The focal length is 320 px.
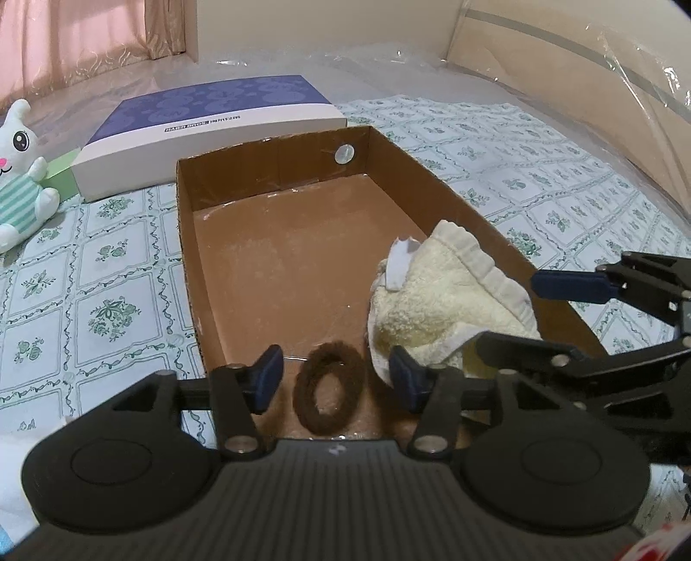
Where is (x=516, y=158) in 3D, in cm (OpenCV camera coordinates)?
(31.4, -20.3, 47.8)

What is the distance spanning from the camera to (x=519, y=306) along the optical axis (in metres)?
0.151

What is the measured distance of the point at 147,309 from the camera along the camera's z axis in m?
0.224

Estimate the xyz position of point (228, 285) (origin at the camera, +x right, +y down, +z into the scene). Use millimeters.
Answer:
(-87, 9, 247)

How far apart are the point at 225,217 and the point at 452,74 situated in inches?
45.48

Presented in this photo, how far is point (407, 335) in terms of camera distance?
0.496 ft

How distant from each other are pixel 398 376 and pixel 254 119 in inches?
13.52

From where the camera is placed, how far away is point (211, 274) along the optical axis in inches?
9.94

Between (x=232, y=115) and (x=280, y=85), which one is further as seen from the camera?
(x=280, y=85)

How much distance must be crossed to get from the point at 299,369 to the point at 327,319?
45 mm

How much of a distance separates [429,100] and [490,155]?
0.305 meters

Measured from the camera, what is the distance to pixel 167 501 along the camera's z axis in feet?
0.126

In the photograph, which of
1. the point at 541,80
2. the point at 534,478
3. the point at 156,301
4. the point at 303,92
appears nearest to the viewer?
the point at 534,478

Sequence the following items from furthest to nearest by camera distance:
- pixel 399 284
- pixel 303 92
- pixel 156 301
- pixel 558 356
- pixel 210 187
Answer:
1. pixel 303 92
2. pixel 210 187
3. pixel 156 301
4. pixel 399 284
5. pixel 558 356

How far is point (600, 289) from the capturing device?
0.449 ft

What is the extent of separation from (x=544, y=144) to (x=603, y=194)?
194mm

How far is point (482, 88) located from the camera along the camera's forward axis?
3.024 feet

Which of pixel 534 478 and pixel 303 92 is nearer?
pixel 534 478

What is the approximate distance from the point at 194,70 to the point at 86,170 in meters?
0.746

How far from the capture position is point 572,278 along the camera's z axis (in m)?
0.150

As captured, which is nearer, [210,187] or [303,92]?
[210,187]

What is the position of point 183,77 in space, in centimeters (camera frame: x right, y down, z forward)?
(-45.0, -57.6, 73.3)

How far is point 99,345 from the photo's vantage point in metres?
0.195
